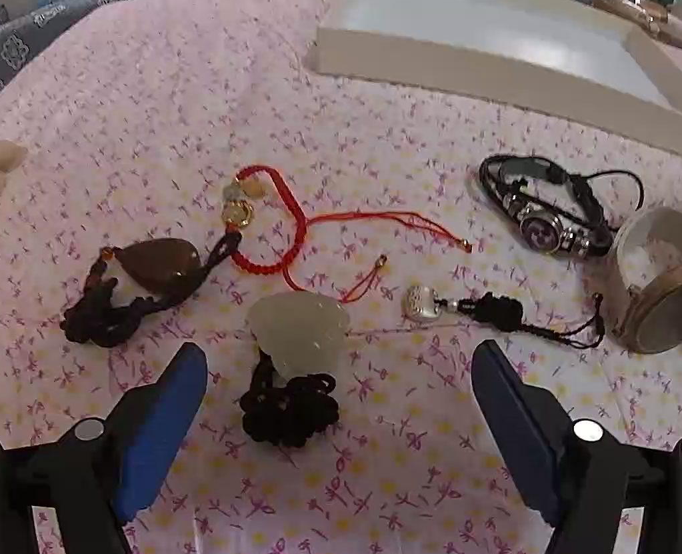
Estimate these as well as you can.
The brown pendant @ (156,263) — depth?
15.1 centimeters.
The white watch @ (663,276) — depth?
11.9 centimeters.
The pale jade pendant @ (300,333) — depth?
13.3 centimeters.
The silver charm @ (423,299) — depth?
15.1 centimeters.
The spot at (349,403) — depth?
13.1 centimeters.
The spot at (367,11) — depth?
32.6 centimeters.
